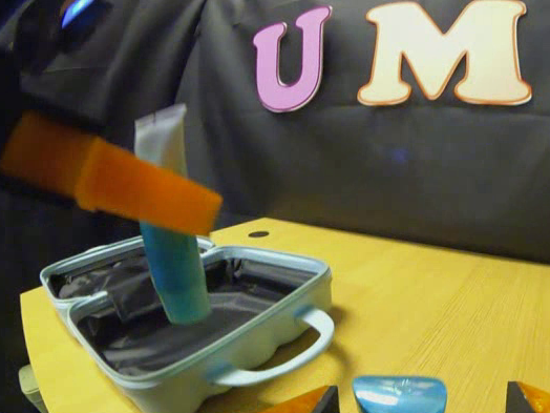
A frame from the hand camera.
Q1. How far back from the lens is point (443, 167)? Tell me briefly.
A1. Point (443, 167) lies at roughly 63.2 centimeters from the camera.

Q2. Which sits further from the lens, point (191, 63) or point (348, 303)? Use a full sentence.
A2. In this photo, of point (348, 303) and point (191, 63), the more distant one is point (191, 63).

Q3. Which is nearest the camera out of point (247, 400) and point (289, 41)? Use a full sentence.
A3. Between point (247, 400) and point (289, 41), the one closer to the camera is point (247, 400).

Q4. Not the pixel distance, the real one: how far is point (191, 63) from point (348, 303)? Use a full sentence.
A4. A straight line from point (191, 63) to point (348, 303) would be 111.7 centimeters long.

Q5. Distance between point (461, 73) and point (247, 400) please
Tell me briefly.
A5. The distance of point (461, 73) from point (247, 400) is about 73.5 centimeters.

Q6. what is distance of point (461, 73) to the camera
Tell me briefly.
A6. Point (461, 73) has a depth from the camera of 57.1 centimeters.

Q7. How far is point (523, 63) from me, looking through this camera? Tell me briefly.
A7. The camera depth at point (523, 63) is 48.1 centimeters.

